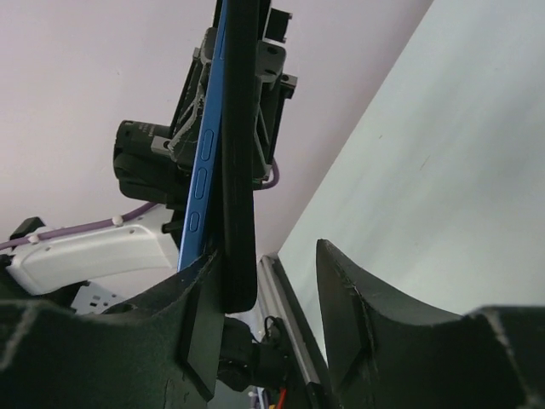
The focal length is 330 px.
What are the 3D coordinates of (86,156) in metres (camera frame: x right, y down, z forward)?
(-0.369, -0.098, 0.641)

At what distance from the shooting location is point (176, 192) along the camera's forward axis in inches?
12.16

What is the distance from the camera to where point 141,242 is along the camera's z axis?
339 mm

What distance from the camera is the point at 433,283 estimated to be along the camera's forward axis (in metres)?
0.380

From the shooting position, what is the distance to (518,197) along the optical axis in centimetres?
33.4

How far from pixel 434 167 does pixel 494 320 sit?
46.4 centimetres

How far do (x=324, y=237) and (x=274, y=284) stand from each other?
16.3 centimetres

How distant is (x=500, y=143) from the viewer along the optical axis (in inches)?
14.83

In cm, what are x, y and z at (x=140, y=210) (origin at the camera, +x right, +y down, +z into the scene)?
(-14.6, 0.3, 35.6)

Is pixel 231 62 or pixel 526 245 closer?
pixel 231 62

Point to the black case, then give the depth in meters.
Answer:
(240, 153), 0.123 meters

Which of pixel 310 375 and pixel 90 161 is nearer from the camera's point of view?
pixel 310 375

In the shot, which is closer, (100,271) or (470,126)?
(100,271)

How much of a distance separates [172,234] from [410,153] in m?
0.369

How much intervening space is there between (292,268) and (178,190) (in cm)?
41.5

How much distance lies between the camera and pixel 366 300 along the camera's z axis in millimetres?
79

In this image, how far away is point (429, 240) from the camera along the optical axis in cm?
40.8

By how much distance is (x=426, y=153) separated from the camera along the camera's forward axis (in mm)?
476
